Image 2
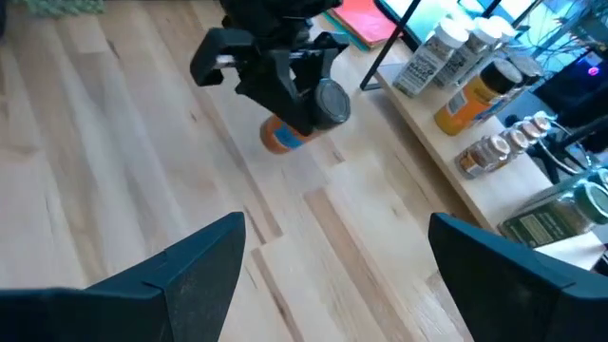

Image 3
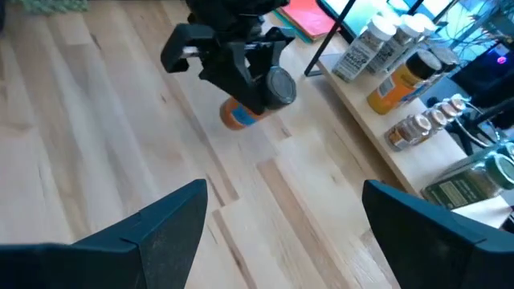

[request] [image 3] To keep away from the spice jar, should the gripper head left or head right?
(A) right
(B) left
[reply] B
